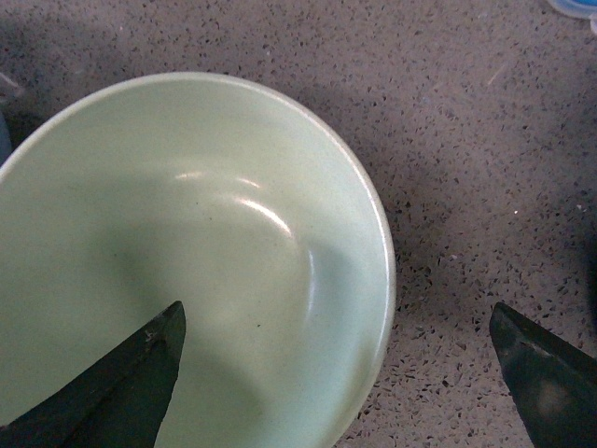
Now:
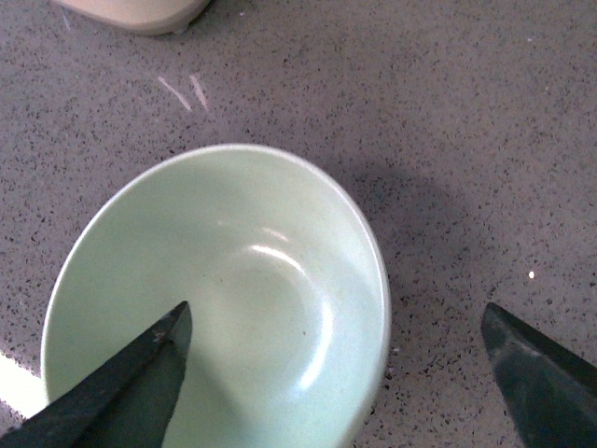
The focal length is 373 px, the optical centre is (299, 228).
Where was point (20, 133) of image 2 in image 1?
out of view
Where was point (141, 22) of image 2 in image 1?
out of view
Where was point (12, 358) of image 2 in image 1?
out of view
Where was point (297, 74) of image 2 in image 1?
out of view
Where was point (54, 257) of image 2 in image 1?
out of view
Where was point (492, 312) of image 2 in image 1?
on the gripper
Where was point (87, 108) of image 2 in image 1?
out of view
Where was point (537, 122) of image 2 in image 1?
out of view
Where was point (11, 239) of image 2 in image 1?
out of view
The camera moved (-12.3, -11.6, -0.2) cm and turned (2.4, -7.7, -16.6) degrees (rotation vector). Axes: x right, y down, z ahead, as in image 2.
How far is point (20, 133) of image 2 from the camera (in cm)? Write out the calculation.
Match in image 1: out of view, so can't triangulate
Estimated depth ≈ 24.8 cm
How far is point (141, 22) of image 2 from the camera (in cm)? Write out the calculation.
Match in image 1: out of view, so can't triangulate
Estimated depth ≈ 23.2 cm
